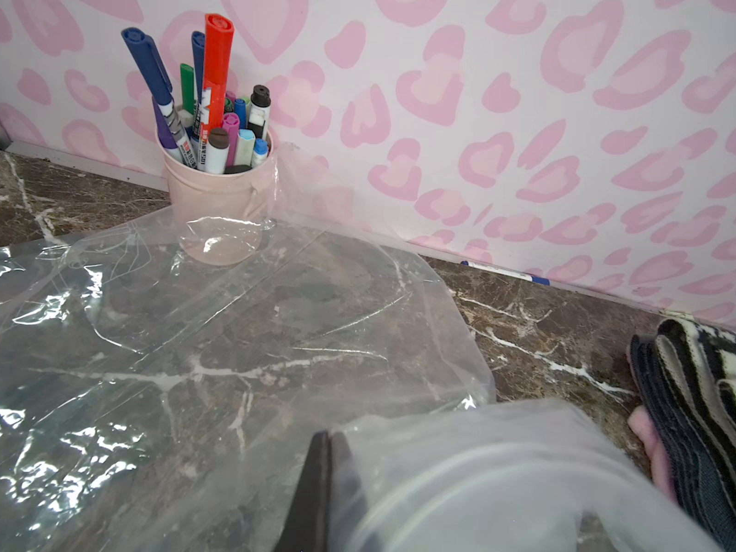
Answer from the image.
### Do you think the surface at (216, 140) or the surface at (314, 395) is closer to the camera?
The surface at (216, 140)

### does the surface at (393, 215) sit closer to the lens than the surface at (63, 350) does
No

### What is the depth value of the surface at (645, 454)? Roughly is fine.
40 cm

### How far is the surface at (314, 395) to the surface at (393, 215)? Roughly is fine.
25 cm

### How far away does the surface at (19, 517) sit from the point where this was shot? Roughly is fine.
17 cm

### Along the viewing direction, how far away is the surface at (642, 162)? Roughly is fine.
38 cm

